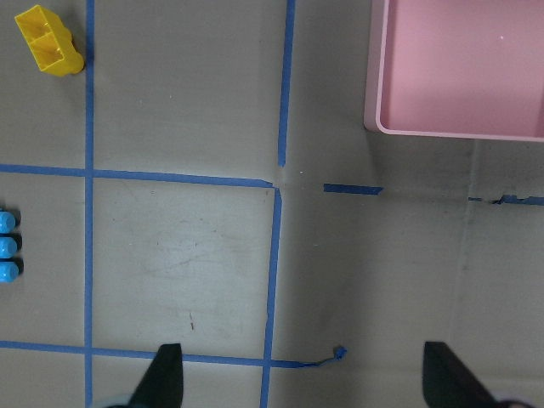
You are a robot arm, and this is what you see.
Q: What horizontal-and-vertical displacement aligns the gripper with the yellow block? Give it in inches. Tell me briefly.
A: You'd go 10.3 inches left and 8.3 inches up.
